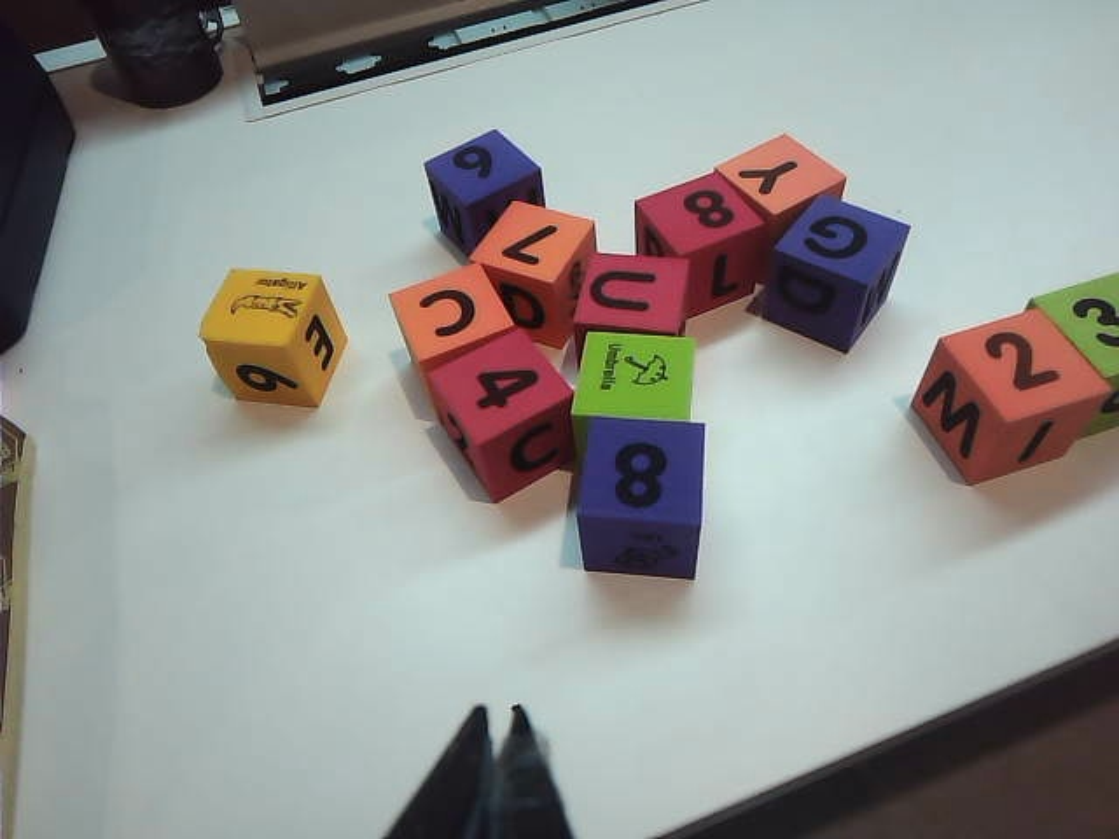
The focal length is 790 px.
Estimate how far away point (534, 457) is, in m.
0.373
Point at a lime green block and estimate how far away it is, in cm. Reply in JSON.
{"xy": [632, 374], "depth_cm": 35.8}
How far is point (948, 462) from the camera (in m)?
0.376
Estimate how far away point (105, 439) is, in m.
0.424
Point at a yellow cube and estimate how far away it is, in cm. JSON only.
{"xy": [273, 332], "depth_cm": 39.2}
